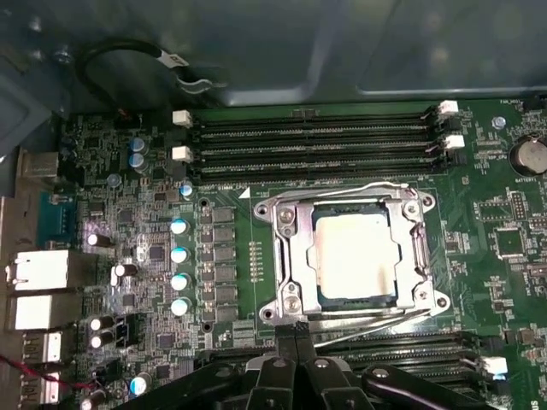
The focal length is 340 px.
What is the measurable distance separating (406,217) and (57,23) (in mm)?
182

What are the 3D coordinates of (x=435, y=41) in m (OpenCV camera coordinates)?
(0.076, -0.077, 0.155)

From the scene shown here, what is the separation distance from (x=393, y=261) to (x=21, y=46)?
0.619ft

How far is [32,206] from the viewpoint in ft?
0.546

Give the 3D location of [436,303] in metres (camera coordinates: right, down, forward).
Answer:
(0.088, 0.051, 0.181)

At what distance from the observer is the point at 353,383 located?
0.343ft

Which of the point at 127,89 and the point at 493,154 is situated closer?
the point at 127,89

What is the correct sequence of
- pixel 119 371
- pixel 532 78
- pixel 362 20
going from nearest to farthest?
pixel 362 20 → pixel 119 371 → pixel 532 78

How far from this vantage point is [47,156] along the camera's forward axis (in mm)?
164

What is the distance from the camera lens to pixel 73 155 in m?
0.189

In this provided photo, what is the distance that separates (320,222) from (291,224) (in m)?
0.016

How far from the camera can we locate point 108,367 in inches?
6.29

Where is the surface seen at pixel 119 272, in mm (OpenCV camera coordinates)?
(-76, 32, 168)

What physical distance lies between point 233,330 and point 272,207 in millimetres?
68

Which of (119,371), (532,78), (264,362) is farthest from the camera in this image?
(532,78)

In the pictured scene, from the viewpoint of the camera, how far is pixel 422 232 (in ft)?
0.601

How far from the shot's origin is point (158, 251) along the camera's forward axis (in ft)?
0.596

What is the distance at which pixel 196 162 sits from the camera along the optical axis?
183mm

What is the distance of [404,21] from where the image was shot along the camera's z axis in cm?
14.1

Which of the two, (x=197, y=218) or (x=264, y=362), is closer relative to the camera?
(x=264, y=362)

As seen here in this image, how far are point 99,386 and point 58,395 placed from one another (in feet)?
0.064

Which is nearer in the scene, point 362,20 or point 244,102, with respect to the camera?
point 362,20

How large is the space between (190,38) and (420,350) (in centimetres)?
18.8
